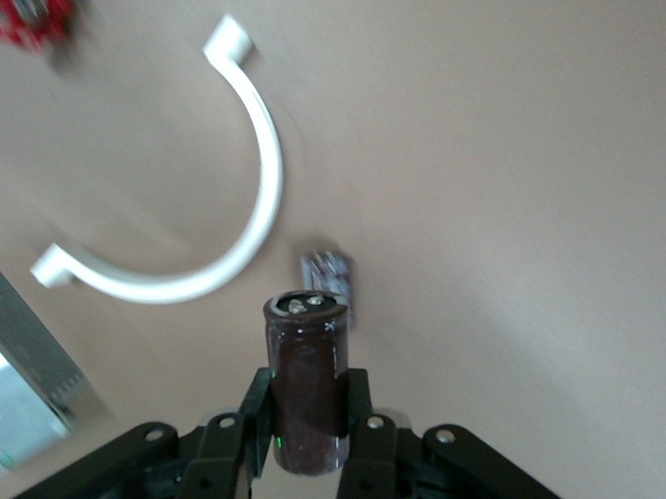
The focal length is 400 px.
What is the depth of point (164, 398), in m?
0.29
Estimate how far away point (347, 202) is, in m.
0.26
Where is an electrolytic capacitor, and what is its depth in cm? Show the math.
Location: (306, 381)
Edge pixels: (304, 290), (316, 475)
Size in the image = sqrt((316 - 304)**2 + (475 - 290)**2) = 185 px
Actual size ~ 6.4 cm
Distance from the camera = focal length * actual size / size in the image = 400 * 6.4 / 185 = 13.8 cm
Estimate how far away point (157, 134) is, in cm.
25.4
